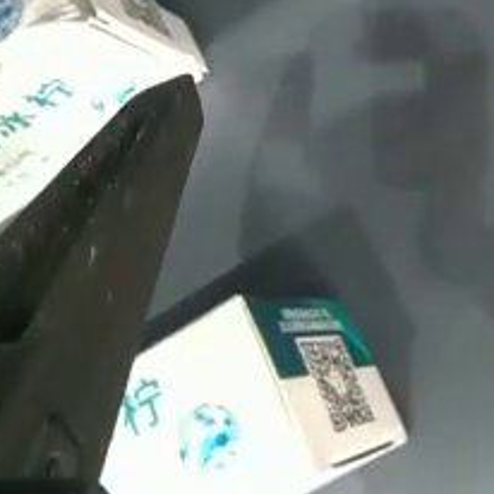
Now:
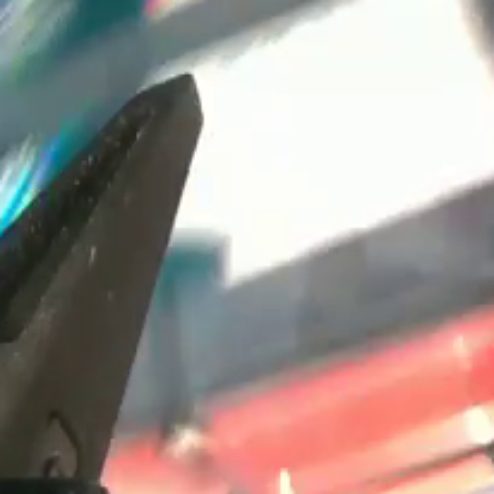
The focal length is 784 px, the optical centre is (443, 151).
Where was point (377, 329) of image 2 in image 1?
out of view
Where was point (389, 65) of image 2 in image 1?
[190, 475]
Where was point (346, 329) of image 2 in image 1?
out of view
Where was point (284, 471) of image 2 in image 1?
out of view
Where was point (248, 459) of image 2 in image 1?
out of view
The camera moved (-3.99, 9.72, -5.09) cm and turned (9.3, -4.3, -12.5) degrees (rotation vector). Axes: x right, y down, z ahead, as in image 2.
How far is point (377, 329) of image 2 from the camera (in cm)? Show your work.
In image 1: out of view, so can't triangulate
Depth ≈ 22.3 cm
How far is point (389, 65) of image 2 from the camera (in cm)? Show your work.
In image 1: (190, 475)
Lens distortion: small
Without the rotation = (190, 475) rotated by (-9.3, 4.3, 12.5) degrees = (155, 562)
Parallax in y = 562 - 65 = 497 px
Pixels from centre = 562 - 151 = 411 px
Depth = (focal length × move down - pixels from centre × move ahead) / parallax = (784 × 9.72 - 411 × (-5.09)) / 497 = (7620.48 - (-2091.99)) / 497 = 9712.47 / 497 = 19.5 cm
